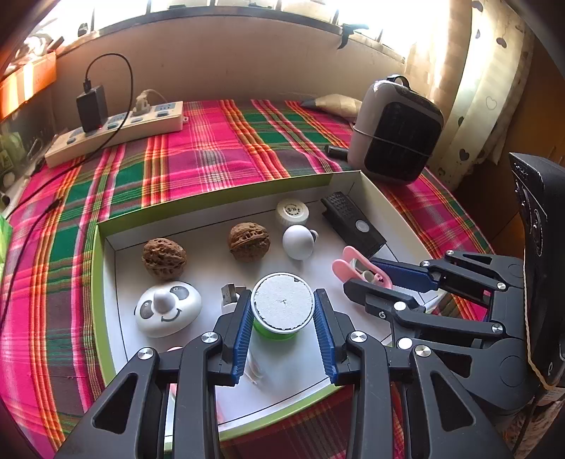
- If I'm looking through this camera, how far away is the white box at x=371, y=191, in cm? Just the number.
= 19.9
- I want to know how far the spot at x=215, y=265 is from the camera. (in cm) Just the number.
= 15.3
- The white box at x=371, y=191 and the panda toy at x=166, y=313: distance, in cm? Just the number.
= 20.0
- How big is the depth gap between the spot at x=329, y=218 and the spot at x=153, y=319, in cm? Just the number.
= 8.9
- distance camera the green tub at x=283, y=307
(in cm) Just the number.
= 10.8
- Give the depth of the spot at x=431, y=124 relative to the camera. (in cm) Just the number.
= 19.2
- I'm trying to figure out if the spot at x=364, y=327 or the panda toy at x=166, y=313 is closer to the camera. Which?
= panda toy at x=166, y=313
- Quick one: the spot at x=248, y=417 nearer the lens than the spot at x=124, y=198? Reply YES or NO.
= YES.
